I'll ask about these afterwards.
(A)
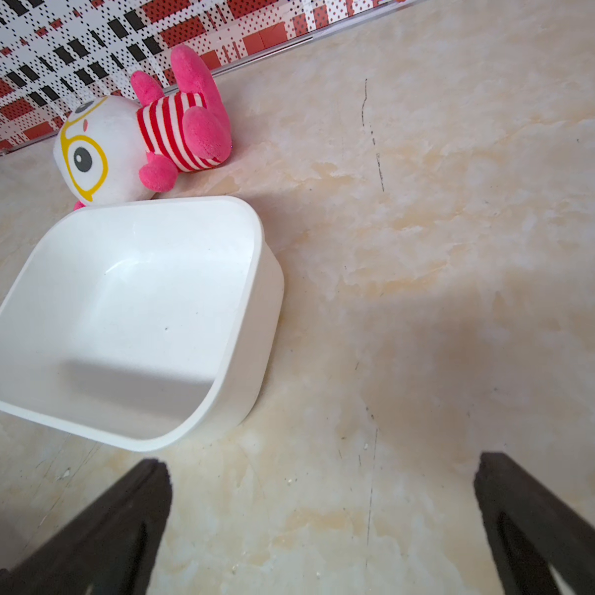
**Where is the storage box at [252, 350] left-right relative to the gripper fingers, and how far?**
Left: 43 millimeters.

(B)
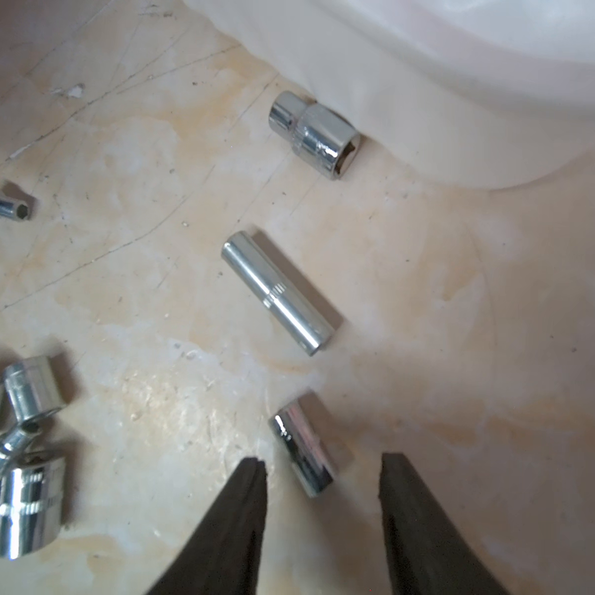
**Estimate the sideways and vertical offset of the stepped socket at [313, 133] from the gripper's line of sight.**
Left: 2 millimeters, then up: 83 millimeters.

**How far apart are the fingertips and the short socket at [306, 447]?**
15 millimeters.

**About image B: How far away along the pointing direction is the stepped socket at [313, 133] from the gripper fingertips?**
56 millimeters.

